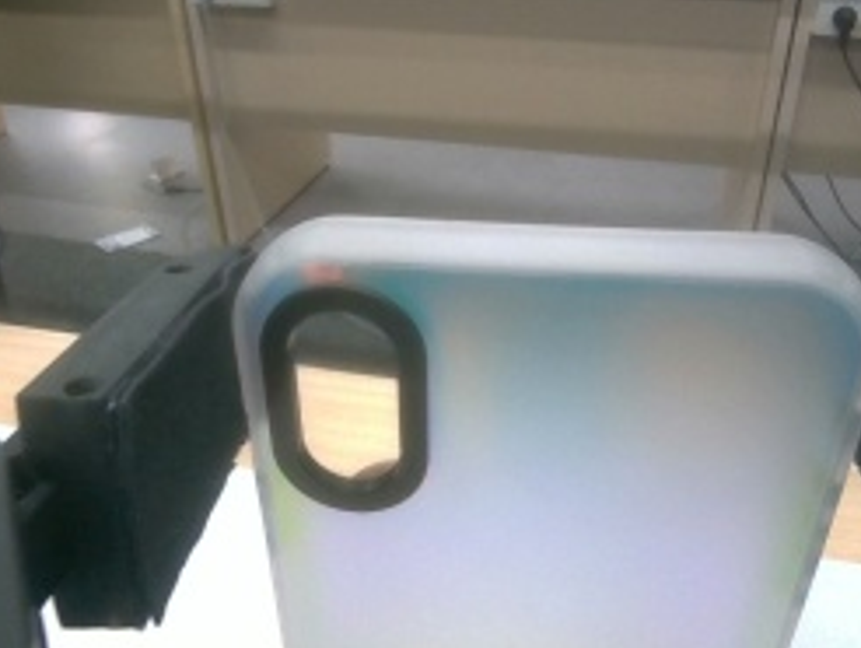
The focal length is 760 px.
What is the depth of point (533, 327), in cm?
7.7
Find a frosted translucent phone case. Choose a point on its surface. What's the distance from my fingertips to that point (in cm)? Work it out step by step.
Where the fingertips would meet: at (529, 280), depth: about 11.2 cm
Frosted translucent phone case: at (652, 362), depth: about 7.8 cm
Forward = object depth - fingertip depth = 7.8 - 11.2 = -3.4 cm
Right of the fingertips: about 1.0 cm
Down from the fingertips: about 0.6 cm
Distance = sqrt(forward^2 + right^2 + down^2) = sqrt((-3.4)^2 + 1.0^2 + 0.6^2) = 3.6 cm
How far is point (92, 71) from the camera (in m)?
1.686
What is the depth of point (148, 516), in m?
0.074
